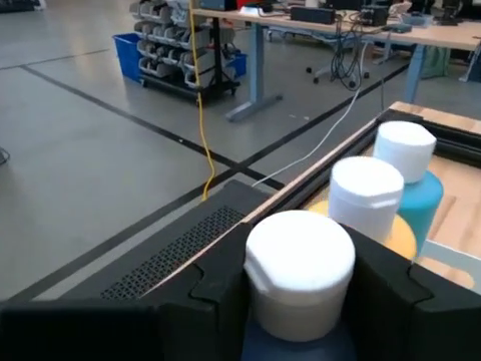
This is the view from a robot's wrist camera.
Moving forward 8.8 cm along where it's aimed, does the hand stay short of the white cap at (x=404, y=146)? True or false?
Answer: False.
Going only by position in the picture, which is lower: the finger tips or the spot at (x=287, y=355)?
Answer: The spot at (x=287, y=355).
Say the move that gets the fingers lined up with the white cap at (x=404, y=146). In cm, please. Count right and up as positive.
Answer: (5.5, 2.0)
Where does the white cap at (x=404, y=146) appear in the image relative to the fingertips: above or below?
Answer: Above.
